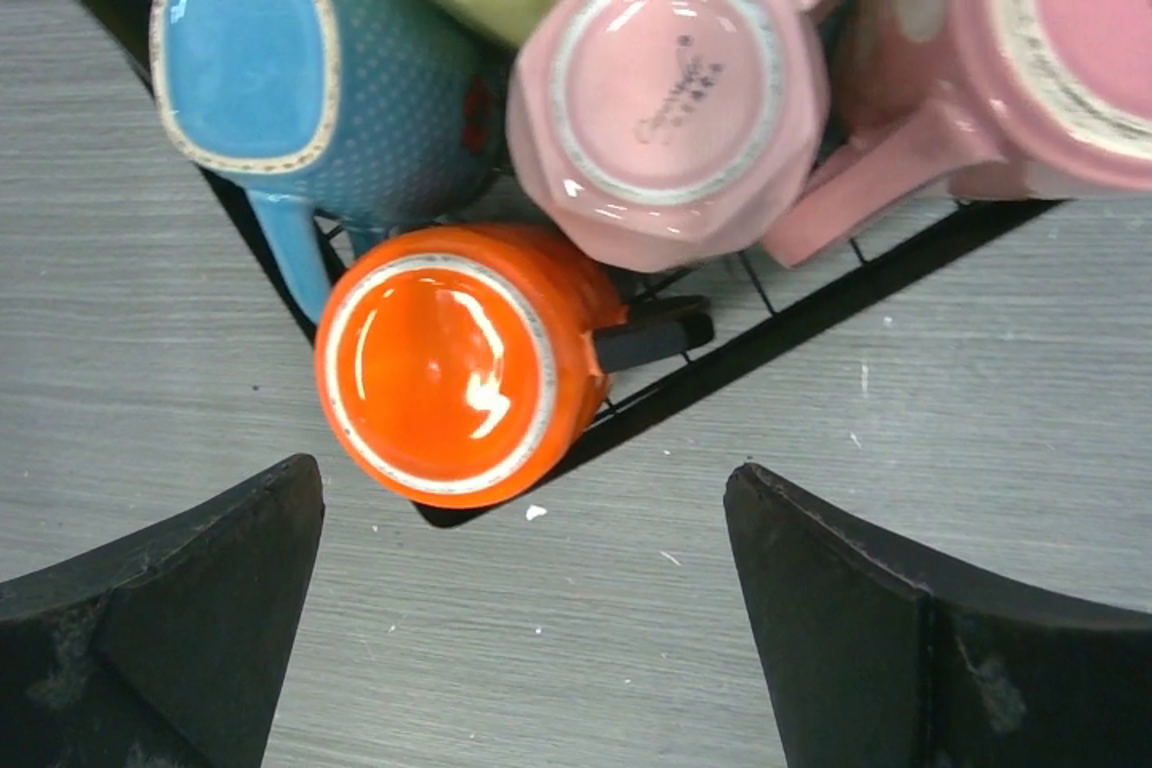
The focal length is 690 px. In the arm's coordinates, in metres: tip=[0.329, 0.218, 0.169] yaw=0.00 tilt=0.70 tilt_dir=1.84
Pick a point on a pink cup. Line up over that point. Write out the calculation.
Pink cup: at (1012, 100)
Going straight down, the gripper lands at: (559, 424)
Offset right in the image: about 0.091 m
Offset up in the image: about 0.076 m
Image right, in the arm's axes = (cos(yaw), sin(yaw)) = (cos(0.00), sin(0.00)) = (1.000, 0.000)
Image up, in the arm's axes = (-sin(yaw), cos(yaw)) = (0.000, 1.000)
Move = offset right * image right + offset up * image up = 0.091 * (1.000, 0.000) + 0.076 * (0.000, 1.000) = (0.091, 0.076) m
Goal = tip + move = (0.329, 0.218) + (0.091, 0.076) = (0.420, 0.294) m
Distance to move = sqrt(0.091^2 + 0.076^2) = 0.119 m
Already lined up (within 0.02 m)? 0.119 >= 0.02, so no
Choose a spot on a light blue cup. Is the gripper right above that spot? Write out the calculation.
Light blue cup: at (330, 100)
Going straight down, the gripper lands at: (559, 424)
Offset right in the image: about -0.053 m
Offset up in the image: about 0.083 m
Image right, in the arm's axes = (cos(yaw), sin(yaw)) = (cos(0.00), sin(0.00)) = (1.000, 0.000)
Image up, in the arm's axes = (-sin(yaw), cos(yaw)) = (0.000, 1.000)
Move = offset right * image right + offset up * image up = -0.053 * (1.000, 0.000) + 0.083 * (0.000, 1.000) = (-0.053, 0.083) m
Goal = tip + move = (0.329, 0.218) + (-0.053, 0.083) = (0.276, 0.301) m
Distance to move = sqrt((-0.053)^2 + 0.083^2) = 0.098 m
Lined up (within 0.02 m)? 0.098 >= 0.02, so no
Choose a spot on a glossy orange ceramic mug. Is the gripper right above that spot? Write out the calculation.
Glossy orange ceramic mug: at (480, 332)
Going straight down, the gripper lands at: (559, 424)
Offset right in the image: about -0.022 m
Offset up in the image: about 0.026 m
Image right, in the arm's axes = (cos(yaw), sin(yaw)) = (cos(0.00), sin(0.00)) = (1.000, 0.000)
Image up, in the arm's axes = (-sin(yaw), cos(yaw)) = (0.000, 1.000)
Move = offset right * image right + offset up * image up = -0.022 * (1.000, 0.000) + 0.026 * (0.000, 1.000) = (-0.022, 0.026) m
Goal = tip + move = (0.329, 0.218) + (-0.022, 0.026) = (0.307, 0.244) m
Distance to move = sqrt((-0.022)^2 + 0.026^2) = 0.034 m
Lined up (within 0.02 m)? 0.034 >= 0.02, so no
